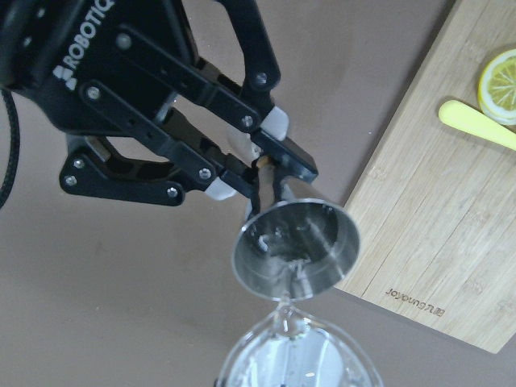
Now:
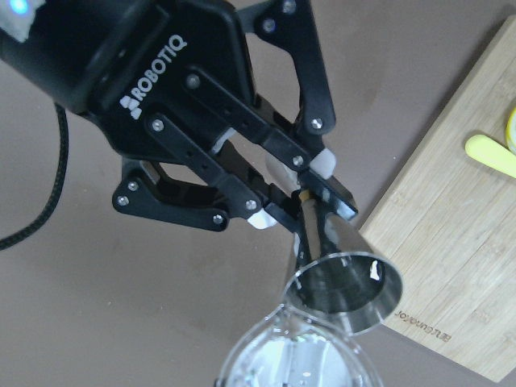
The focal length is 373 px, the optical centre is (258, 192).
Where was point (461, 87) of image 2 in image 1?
[429, 54]
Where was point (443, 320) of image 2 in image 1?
[435, 294]
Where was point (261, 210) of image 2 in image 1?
[217, 178]
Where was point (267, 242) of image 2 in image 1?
hidden
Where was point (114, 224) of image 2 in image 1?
[95, 227]
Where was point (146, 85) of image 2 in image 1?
[78, 52]
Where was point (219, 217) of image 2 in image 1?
[174, 190]
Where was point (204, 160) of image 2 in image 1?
[148, 128]
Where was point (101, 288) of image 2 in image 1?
[88, 294]
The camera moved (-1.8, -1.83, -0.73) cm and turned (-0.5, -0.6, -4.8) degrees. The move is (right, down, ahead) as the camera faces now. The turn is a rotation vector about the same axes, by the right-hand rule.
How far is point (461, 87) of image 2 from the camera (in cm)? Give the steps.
In image 1: (429, 54)
Lens distortion: small
Corrected for the turn = (429, 54) rotated by (0.5, 0.6, 4.8) degrees = (445, 65)
Disparity in y = 65 - 87 = -22 px
Pixels from centre = 65 - 192 = -127 px
Depth = (focal length * move down - pixels from centre * move ahead) / disparity = (373 * (-1.83) - (-127) * (-0.73)) / (-22) = (-682.59 - 92.71) / (-22) = -775.3 / (-22) = 35.2 cm
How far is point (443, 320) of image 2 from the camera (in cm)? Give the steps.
In image 1: (435, 294)
Lens distortion: small
Corrected for the turn = (435, 294) rotated by (0.5, 0.6, 4.8) degrees = (430, 306)
Disparity in y = 306 - 320 = -14 px
Pixels from centre = 306 - 192 = 114 px
Depth = (focal length * move down - pixels from centre * move ahead) / disparity = (373 * (-1.83) - 114 * (-0.73)) / (-14) = (-682.59 - (-83.22)) / (-14) = -599.37 / (-14) = 42.8 cm
